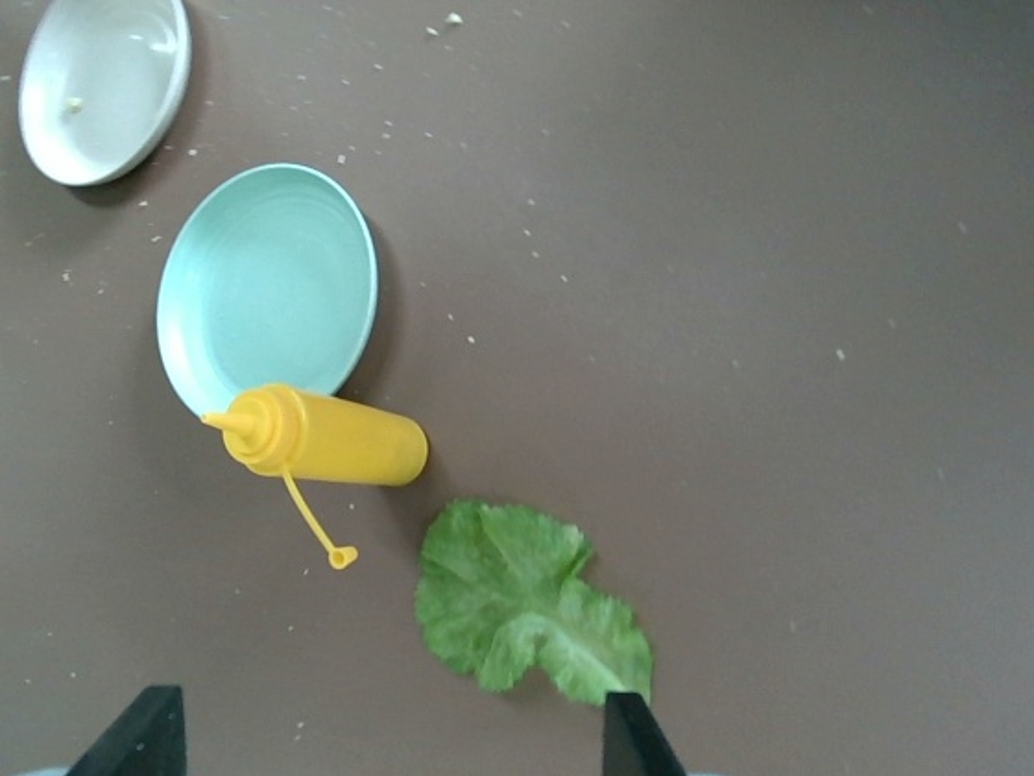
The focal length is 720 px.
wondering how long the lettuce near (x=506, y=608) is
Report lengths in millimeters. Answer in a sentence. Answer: That's around 136 mm.
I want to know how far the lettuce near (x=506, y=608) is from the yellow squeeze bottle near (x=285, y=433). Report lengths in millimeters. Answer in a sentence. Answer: It's about 177 mm.
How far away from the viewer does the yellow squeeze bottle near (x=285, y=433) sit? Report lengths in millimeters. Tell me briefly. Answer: Close to 348 mm.
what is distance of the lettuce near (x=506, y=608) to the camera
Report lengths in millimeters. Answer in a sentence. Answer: It's about 432 mm away.
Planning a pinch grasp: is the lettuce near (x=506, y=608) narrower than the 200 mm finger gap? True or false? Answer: true
